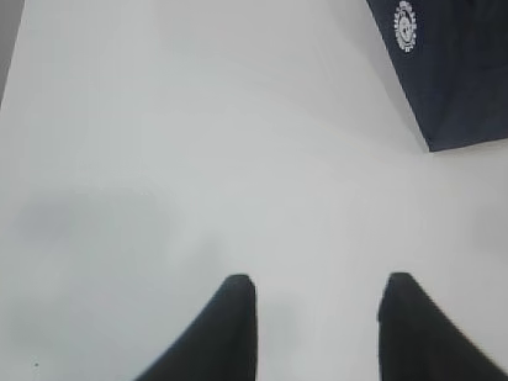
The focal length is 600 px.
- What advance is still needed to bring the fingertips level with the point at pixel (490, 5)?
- Close to 24.0 centimetres.
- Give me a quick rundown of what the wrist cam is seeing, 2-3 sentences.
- Mostly a plain, pale surface with very little on it. A dark item with a light round mark on it is cut off by the frame at the upper right. Two black gripper fingers poke in from the bottom edge.
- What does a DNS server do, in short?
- Turns domain names into IP addresses.
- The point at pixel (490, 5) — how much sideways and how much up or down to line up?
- 9.6 centimetres to the right and 3.4 centimetres up, roughly.
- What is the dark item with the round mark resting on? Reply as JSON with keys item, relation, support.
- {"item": "dark item with round mark", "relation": "on", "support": "pale surface"}
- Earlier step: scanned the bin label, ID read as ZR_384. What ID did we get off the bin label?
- The bin label ID was ZR_384.
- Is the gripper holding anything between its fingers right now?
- No, nothing between them.
